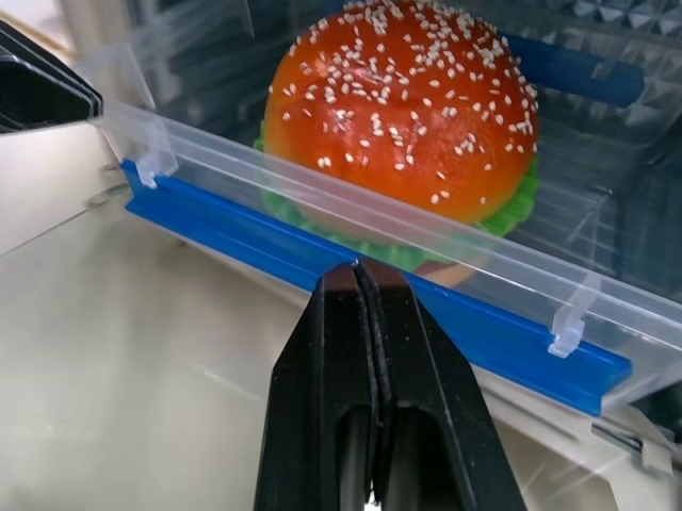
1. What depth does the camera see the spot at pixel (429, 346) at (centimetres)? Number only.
6.5
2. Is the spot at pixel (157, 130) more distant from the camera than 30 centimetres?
No.
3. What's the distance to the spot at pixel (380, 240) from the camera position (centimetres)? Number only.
12.1
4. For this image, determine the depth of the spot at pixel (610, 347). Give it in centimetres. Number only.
11.1
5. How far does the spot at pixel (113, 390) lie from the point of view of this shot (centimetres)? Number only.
16.8
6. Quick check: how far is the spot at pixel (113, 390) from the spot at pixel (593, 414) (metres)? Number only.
0.169
